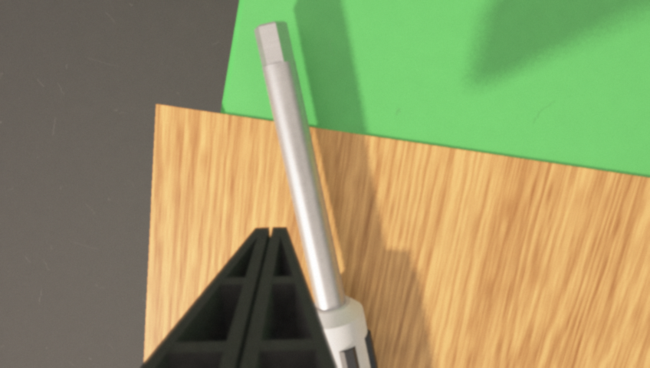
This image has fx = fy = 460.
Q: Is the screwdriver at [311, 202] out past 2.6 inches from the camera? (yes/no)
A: Yes
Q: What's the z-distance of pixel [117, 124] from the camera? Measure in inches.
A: 34.6 inches
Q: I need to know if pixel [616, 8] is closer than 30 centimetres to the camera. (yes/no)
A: Yes
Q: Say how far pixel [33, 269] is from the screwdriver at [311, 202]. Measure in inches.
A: 41.8 inches
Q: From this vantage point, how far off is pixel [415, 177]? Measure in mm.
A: 131 millimetres
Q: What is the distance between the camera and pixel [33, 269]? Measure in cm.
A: 97.1 centimetres
